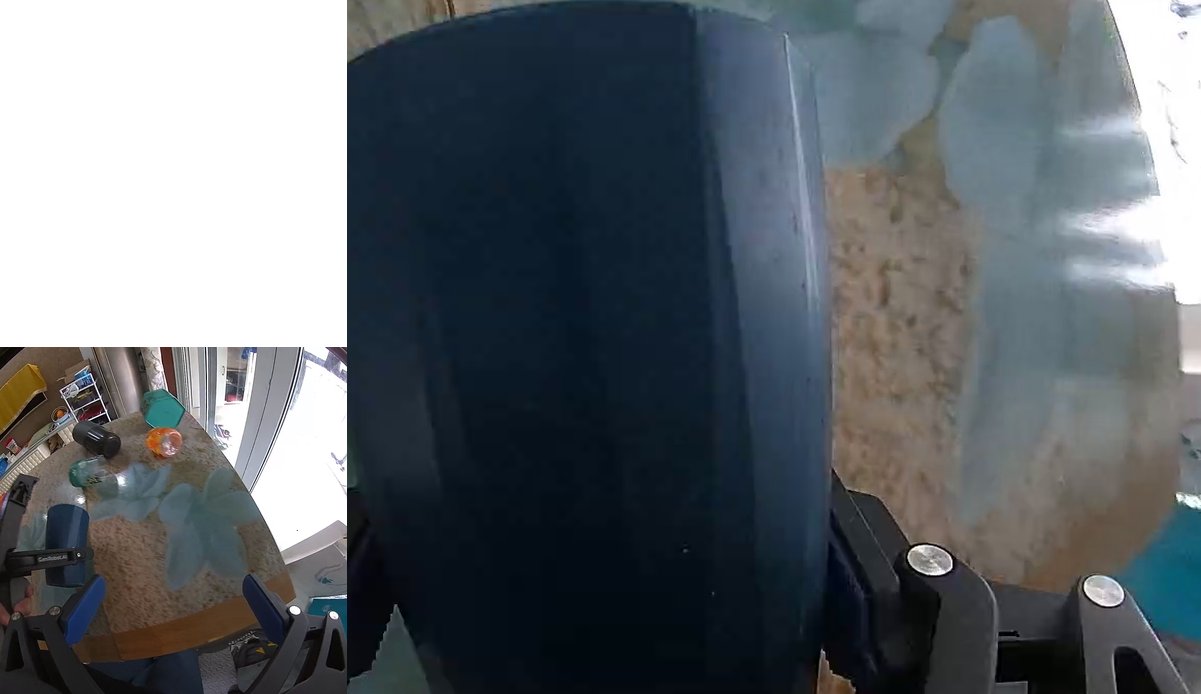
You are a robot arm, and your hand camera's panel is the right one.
The blue cup near 573,390 appears at a camera distance of 5.7 cm.
The estimated distance from the spot at pixel 708,404 to the blue cup near 573,390 is 1.3 cm.
In this photo, of the spot at pixel 826,590 and the spot at pixel 524,620, the one closer to the camera is the spot at pixel 524,620.
The spot at pixel 567,319 sits 5.6 cm from the camera.
Measured in 3D, the distance from the spot at pixel 524,620 to the spot at pixel 801,583 is 3.4 cm.
The depth of the spot at pixel 708,404 is 6.2 cm.
